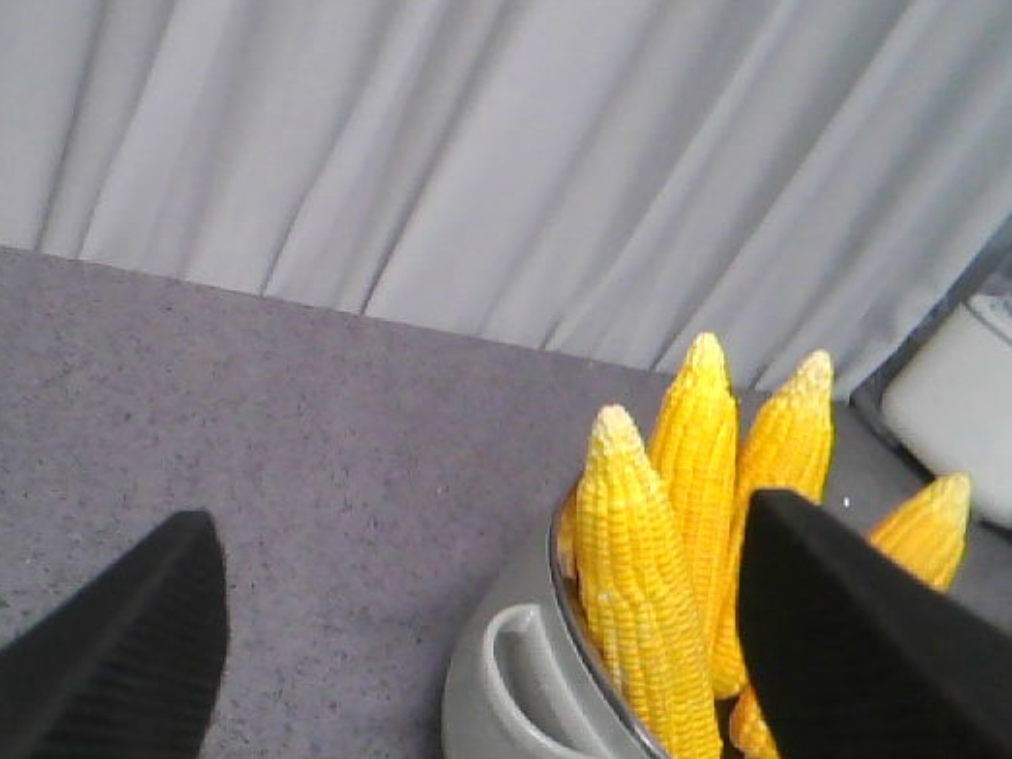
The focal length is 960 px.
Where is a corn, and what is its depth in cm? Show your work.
Position in the image: (643, 622)
Endpoints: (584, 617), (692, 592)
Size in pixels = sqrt((692 - 584)^2 + (617 - 592)^2) = 111 px
Physical size: about 4.4 cm
Distance from the camera = focal length * physical size / size in pixels = 960 * 4.4 / 111 = 38.1 cm
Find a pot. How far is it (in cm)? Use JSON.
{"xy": [548, 748], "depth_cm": 33.2}
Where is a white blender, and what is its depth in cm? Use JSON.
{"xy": [1009, 395], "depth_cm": 90.0}
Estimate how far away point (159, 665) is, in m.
0.10
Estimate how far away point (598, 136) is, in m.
0.76
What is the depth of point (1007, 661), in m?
0.08
